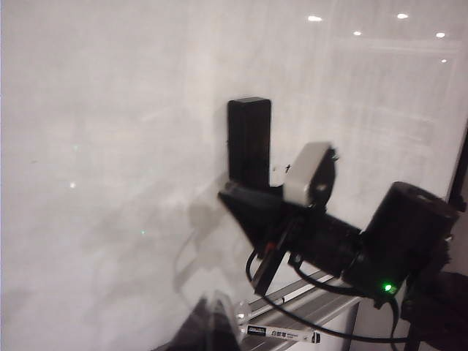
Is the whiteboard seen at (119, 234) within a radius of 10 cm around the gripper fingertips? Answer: No.
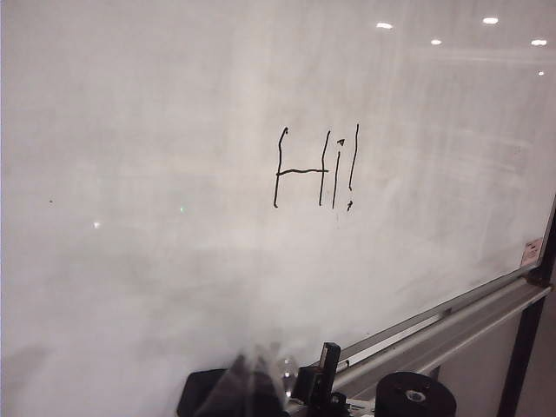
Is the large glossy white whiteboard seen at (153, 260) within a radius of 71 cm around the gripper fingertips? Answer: Yes.
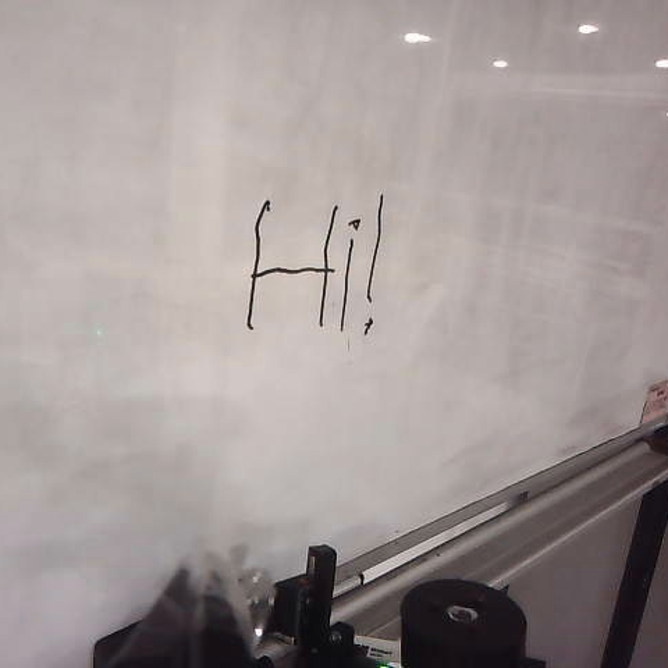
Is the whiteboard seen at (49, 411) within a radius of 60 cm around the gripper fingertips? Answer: Yes.
